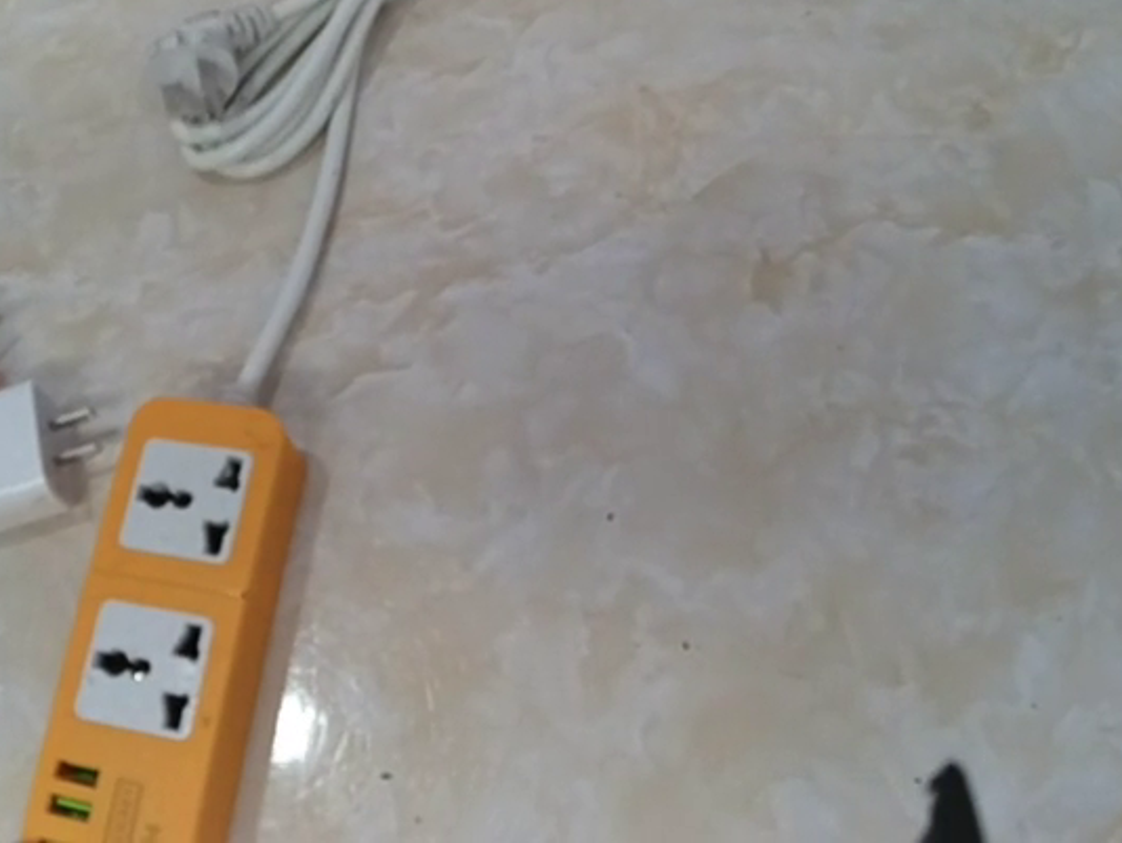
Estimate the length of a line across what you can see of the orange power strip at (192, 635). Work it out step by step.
Physical span ≈ 5.4 cm
Endpoints: (79, 611), (264, 651)
Apparent span = √((264 − 79)² + (651 − 611)²) = 189 px
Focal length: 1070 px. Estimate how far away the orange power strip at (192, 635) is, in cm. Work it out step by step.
Distance from the camera = focal length × physical span ÷ apparent span = 1070 × 5.4 ÷ 189 = 30.6 cm
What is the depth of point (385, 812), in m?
0.287
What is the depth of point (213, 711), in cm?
27.4
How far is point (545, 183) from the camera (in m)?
0.378
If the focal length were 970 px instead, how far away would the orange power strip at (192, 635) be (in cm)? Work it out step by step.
Distance from the camera = focal length × physical span ÷ apparent span = 970 × 5.4 ÷ 189 = 27.7 cm
